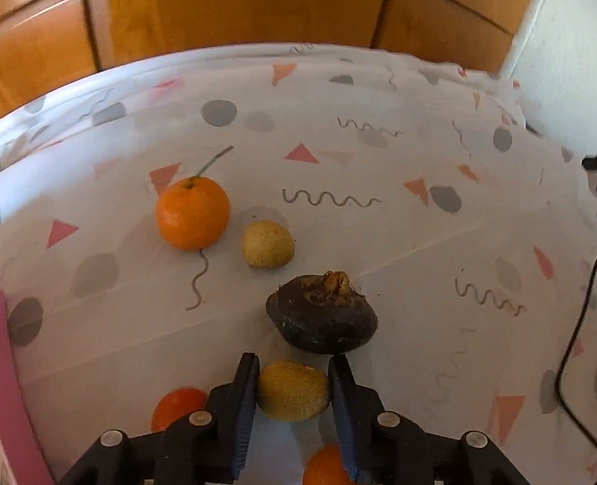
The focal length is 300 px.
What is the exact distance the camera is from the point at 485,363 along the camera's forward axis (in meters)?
0.140

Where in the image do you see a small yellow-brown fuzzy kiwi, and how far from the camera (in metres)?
(293, 390), 0.098 metres

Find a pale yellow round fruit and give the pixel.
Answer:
(268, 244)

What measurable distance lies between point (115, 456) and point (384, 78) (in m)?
0.381

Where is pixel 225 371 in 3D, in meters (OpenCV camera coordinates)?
(-0.033, 0.058, 0.122)

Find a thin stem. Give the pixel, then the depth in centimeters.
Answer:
[214, 159], 21.2 centimeters

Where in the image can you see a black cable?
(573, 338)

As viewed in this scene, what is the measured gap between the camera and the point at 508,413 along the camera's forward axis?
0.390ft

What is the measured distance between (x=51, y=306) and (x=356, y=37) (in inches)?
19.19

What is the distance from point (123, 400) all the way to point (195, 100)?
23.8 centimetres

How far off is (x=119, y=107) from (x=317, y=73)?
0.633 ft

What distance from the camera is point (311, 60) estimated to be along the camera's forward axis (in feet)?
1.097

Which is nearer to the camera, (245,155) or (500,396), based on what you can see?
(500,396)

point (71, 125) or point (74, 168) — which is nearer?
point (74, 168)

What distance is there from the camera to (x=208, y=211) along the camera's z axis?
0.483ft

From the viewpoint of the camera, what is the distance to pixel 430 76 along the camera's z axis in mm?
322

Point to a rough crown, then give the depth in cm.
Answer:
[338,284], 12.3 cm

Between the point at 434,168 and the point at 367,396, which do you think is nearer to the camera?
the point at 367,396

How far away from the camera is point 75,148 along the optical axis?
0.601ft

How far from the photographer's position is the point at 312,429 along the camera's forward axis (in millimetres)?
111

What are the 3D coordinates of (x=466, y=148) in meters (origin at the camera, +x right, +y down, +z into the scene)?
(0.188, -0.112, 0.284)

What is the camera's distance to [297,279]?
130 millimetres
